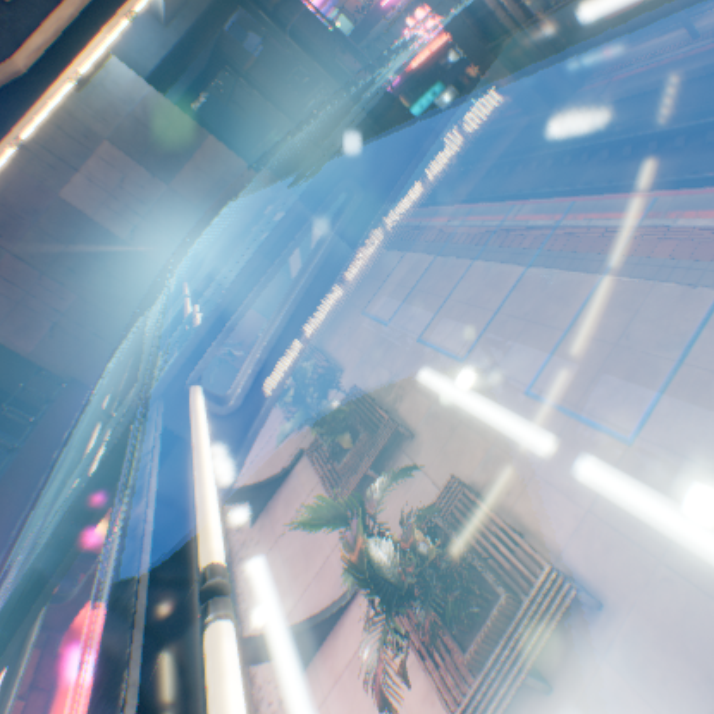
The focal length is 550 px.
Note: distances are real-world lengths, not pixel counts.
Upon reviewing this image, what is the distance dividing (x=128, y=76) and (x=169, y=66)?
567 centimetres

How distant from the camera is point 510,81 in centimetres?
1941

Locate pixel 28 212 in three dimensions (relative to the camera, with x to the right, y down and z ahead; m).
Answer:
(-13.32, -6.09, 23.26)

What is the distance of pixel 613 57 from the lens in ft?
58.1

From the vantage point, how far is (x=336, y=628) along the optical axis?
13006 millimetres

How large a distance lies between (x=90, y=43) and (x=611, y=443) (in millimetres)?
16565

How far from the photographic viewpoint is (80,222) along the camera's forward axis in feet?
78.3

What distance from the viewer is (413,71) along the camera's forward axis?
374cm

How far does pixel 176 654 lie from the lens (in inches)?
73.5

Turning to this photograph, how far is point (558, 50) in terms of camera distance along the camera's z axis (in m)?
18.1

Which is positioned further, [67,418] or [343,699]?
[67,418]

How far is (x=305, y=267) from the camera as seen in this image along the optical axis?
4016mm

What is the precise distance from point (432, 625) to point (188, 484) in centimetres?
620

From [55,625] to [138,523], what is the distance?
1087 centimetres

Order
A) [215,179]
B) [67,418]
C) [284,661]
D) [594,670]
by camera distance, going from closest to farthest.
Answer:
1. [594,670]
2. [284,661]
3. [67,418]
4. [215,179]

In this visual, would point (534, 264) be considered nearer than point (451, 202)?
Yes

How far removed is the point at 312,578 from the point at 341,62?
2466 cm

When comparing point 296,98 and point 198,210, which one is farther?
point 296,98

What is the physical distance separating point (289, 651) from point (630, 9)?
20.0 meters

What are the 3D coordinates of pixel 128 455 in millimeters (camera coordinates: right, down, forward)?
(-1479, 606, 3890)

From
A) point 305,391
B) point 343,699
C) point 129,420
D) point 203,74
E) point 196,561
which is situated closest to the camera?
point 196,561

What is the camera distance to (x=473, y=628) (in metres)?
8.82

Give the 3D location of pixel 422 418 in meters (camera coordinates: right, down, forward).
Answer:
(1.80, 1.54, 14.82)
